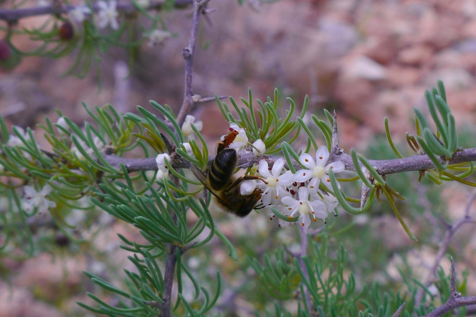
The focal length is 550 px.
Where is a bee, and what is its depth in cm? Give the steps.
Position in the image: (228, 180)
Endpoints: (218, 143), (242, 216)
Span in the image = sqrt((242 - 218)**2 + (216 - 143)**2) = 77 px
True span ~ 1.2 cm
Distance = focal length * true span / span in the image = 550 * 1.2 / 77 = 8.6 cm
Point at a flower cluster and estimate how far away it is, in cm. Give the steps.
Position in the image: (297, 188)
Endpoints: (243, 194), (344, 169)
Span in the image = sqrt((344 - 243)**2 + (194 - 169)**2) = 104 px
True span ~ 1.6 cm
Distance = focal length * true span / span in the image = 550 * 1.6 / 104 = 8.5 cm
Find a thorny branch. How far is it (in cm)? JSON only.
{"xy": [448, 240], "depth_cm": 13.1}
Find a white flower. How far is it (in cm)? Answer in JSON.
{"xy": [317, 169], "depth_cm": 8.1}
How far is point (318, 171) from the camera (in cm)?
8.1
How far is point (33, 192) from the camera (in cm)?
11.4
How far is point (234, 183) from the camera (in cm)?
8.8
